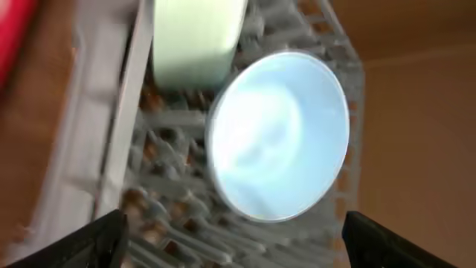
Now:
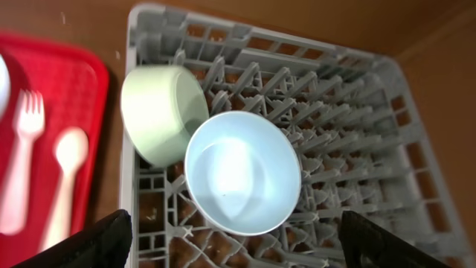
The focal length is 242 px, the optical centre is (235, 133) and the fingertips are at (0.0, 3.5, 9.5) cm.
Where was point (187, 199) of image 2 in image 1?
[163, 140]
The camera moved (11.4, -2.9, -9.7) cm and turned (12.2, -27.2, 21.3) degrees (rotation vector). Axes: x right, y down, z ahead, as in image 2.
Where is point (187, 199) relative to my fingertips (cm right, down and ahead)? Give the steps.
Match in image 1: (163, 140)
Lens distortion: small
Without the rotation = (163, 140) rotated by (-12.2, 27.2, -21.3) degrees = (295, 197)
Parallax in x = 295 - 187 = 108 px
Pixels from centre = 295 - 235 = 60 px
Depth = (focal length · move right - pixels from centre · move ahead) / parallax = (242 · 11.4 - 60 · (-9.7)) / 108 = (2758.8 - (-582)) / 108 = 3340.8 / 108 = 30.9 cm
Right of the camera = (x - centre x) · depth / focal length = (187 - 235) · 30.9 / 242 = -6.1 cm
Down from the camera = (y - centre y) · depth / focal length = (199 - 133) · 30.9 / 242 = 8.4 cm
Offset = (right, down, depth) - fingertips = (-6.1, 8.4, 30.9) - (0.0, 3.5, 9.5) = (-6.1, 4.9, 21.4) cm
Would closing now pinch that exact spot? no
